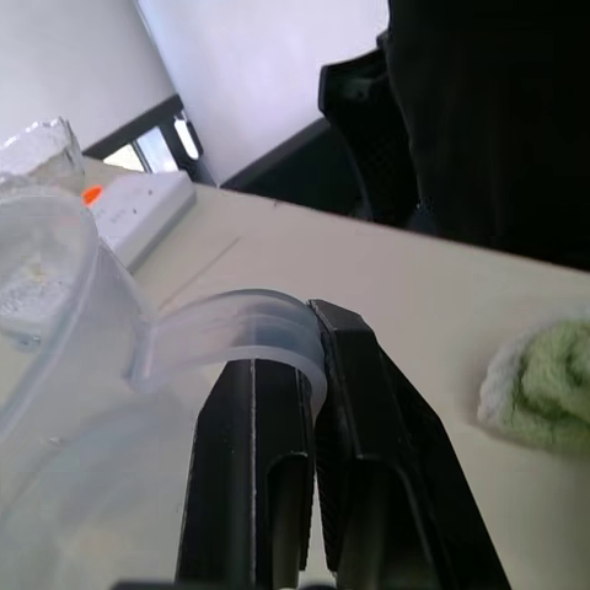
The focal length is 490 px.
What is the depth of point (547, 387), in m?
0.159
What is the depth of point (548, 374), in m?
0.159
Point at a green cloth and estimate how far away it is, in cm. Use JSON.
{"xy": [569, 382], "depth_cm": 15.6}
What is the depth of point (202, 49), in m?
0.893
